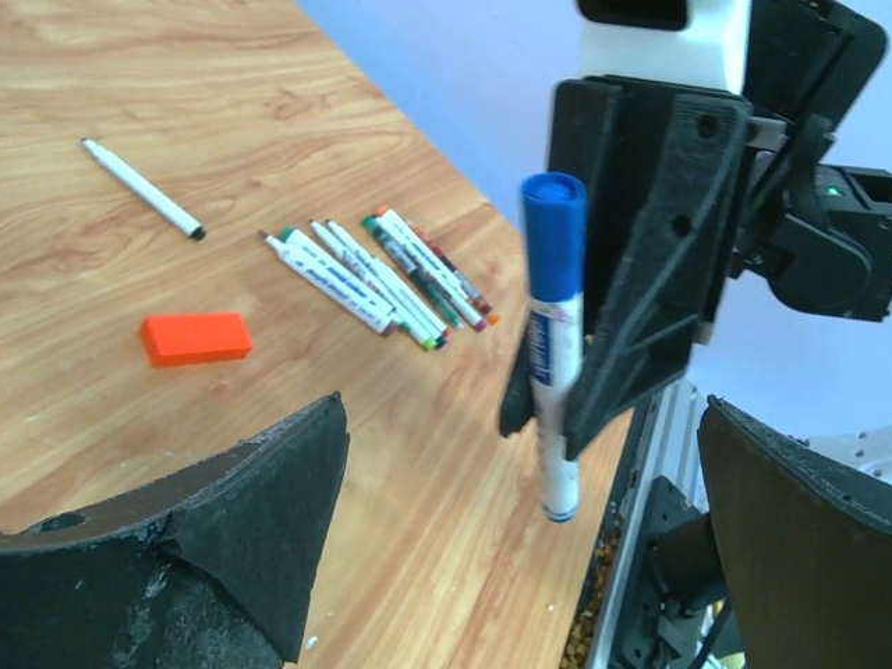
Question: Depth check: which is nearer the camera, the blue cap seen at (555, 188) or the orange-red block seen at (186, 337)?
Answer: Of the blue cap seen at (555, 188) and the orange-red block seen at (186, 337), nearest the camera position is the blue cap.

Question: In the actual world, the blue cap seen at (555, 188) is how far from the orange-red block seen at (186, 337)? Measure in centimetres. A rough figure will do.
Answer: The orange-red block seen at (186, 337) lies at a distance from the blue cap seen at (555, 188) of about 26 centimetres.

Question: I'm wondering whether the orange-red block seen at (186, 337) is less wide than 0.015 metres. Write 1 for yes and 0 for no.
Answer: 0

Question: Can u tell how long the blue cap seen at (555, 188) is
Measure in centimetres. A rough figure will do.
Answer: In real life, the blue cap seen at (555, 188) is about 3 centimetres long.

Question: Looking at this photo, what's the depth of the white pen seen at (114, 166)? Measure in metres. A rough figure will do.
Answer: The white pen seen at (114, 166) lies at roughly 0.36 metres from the camera.

